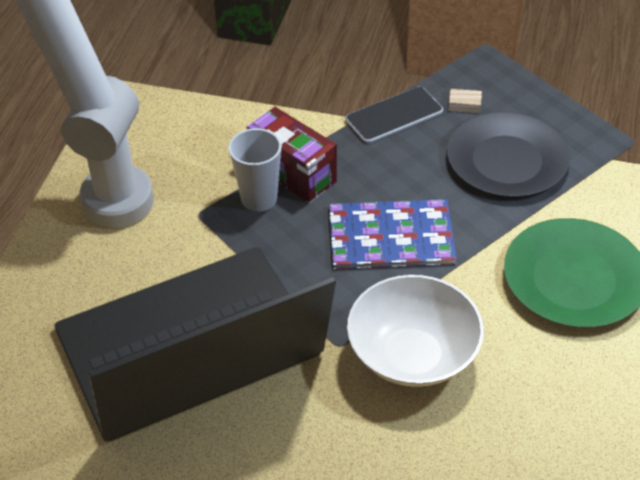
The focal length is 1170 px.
* **the laptop at 197,353 camera range:** 1.40m
* **estimated depth of the phone at 393,114:** 1.90m
* **relative depth the box at 301,154 wrt pixel 122,410:** 0.30m
